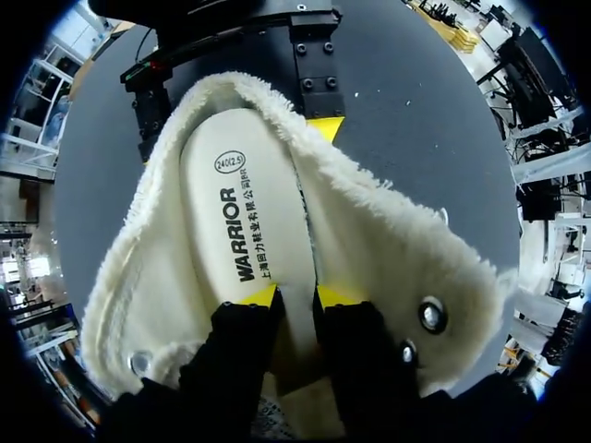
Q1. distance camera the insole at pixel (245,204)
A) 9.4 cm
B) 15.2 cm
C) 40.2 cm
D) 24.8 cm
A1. A)

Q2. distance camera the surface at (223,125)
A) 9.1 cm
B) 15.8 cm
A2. A)

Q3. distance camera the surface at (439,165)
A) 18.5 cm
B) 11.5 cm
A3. B)

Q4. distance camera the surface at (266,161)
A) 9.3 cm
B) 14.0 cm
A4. A)

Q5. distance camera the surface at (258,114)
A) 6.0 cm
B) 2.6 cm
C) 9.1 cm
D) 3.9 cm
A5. C)

